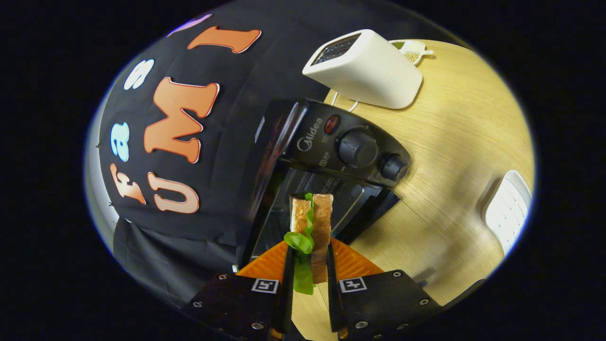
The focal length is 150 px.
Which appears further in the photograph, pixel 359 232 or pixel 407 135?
pixel 359 232

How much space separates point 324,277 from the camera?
11.7 cm

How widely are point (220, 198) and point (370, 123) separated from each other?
29.33 inches

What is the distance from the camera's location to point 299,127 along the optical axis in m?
0.100

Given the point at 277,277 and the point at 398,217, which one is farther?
the point at 398,217

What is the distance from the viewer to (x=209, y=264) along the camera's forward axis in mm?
810

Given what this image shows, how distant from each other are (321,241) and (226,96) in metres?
0.552

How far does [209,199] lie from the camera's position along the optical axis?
2.126 ft

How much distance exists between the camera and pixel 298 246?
0.116 meters

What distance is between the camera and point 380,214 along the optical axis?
0.225 m

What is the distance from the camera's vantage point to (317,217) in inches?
5.02

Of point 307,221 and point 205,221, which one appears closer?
point 307,221

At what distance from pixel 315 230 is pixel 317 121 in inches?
3.89

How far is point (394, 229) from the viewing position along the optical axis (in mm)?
199

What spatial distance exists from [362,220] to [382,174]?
0.379ft

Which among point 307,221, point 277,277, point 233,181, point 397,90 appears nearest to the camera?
point 277,277

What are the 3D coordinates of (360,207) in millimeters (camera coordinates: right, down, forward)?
(81, 54, 220)

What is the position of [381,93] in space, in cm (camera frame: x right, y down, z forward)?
(11.2, -14.3, 18.1)

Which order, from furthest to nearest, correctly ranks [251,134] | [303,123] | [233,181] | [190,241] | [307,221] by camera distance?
1. [190,241]
2. [233,181]
3. [251,134]
4. [307,221]
5. [303,123]

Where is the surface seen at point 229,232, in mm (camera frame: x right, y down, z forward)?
(-497, 409, 839)

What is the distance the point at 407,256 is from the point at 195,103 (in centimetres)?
72.0

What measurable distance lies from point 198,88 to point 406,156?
2.040ft

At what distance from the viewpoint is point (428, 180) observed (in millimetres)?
170
